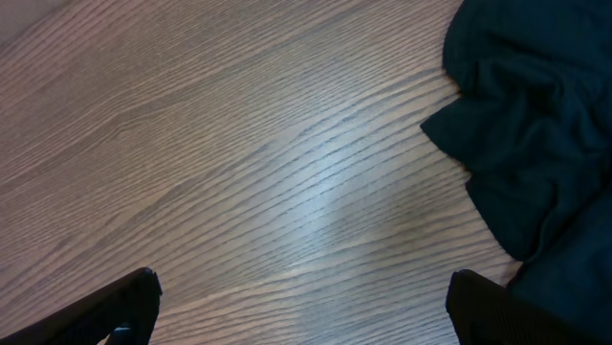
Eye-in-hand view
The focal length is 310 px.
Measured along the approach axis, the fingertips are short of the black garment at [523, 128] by 166 millimetres.
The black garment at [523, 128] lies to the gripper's right.
